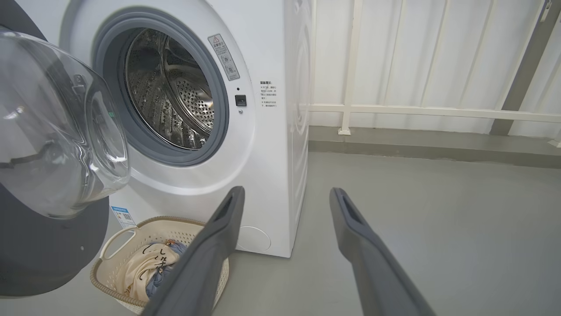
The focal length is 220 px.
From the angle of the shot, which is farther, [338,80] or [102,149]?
[338,80]

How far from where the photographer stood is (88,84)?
13.67 inches

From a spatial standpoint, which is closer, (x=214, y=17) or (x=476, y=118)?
(x=214, y=17)

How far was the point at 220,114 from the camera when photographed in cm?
43.6

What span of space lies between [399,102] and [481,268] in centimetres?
83.6

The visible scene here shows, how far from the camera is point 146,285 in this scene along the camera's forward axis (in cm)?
48.2

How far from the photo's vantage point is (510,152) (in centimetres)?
97.6

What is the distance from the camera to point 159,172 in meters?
0.559

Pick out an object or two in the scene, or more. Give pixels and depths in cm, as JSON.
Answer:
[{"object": "low kerb", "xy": [416, 144], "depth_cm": 109.0}]

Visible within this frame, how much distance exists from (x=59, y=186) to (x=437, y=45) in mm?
1346

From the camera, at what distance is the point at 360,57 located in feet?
3.540

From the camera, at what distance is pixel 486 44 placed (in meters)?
0.923

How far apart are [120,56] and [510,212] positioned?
124.8 cm

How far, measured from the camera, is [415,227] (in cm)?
68.6

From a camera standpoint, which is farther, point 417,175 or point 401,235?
point 417,175

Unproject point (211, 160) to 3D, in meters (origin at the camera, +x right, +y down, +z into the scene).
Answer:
(-0.158, 0.008, 0.507)

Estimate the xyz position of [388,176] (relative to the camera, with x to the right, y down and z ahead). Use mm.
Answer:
(485, 86, 964)

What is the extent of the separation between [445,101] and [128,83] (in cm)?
133.3
